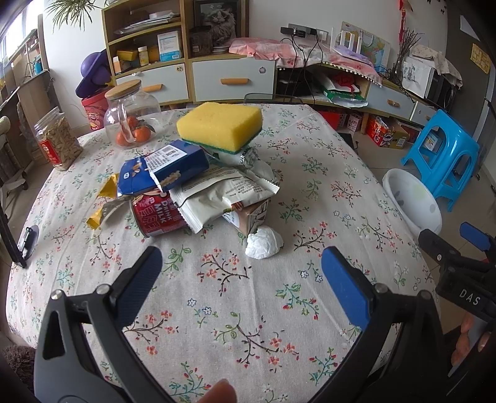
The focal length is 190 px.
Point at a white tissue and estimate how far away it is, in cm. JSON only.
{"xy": [264, 244], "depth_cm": 19.5}
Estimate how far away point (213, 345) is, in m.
0.138
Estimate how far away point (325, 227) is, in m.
0.230
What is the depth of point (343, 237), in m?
0.217
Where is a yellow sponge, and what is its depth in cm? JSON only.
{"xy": [221, 126], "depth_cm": 17.6}
